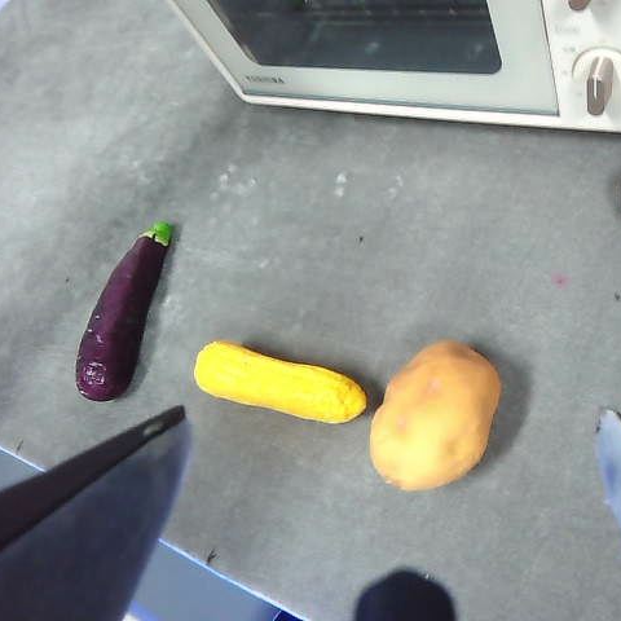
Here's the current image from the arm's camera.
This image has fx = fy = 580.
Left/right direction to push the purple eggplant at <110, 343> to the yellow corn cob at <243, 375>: right.
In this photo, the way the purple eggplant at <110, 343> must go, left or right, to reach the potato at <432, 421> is right.
